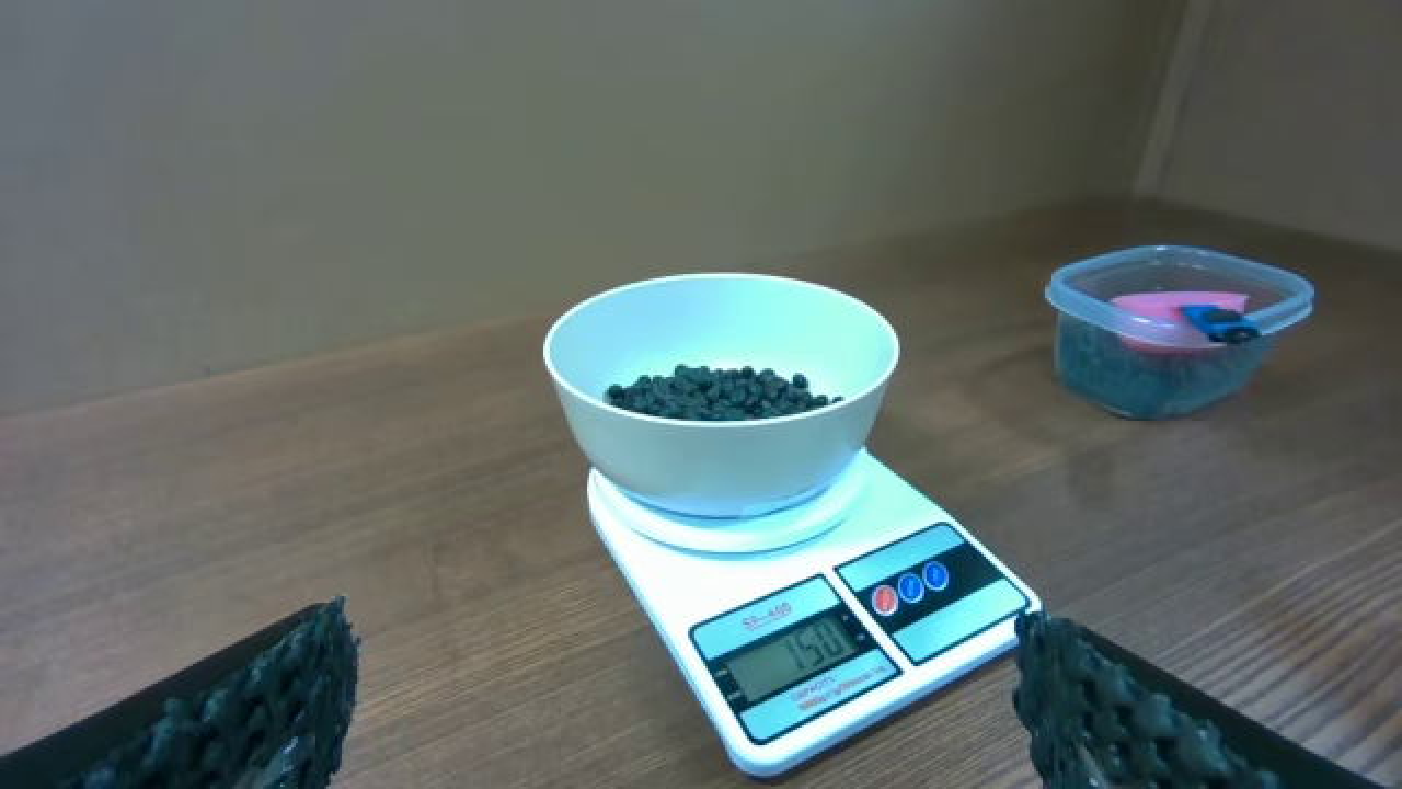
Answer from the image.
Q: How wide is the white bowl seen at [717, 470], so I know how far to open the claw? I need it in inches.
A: About 5 in.
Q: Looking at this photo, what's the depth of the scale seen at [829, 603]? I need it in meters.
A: Approximately 0.30 m.
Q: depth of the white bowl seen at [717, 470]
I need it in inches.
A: Approximately 11 in.
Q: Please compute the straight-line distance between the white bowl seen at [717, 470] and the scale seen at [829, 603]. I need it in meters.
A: It's about 0.08 m.
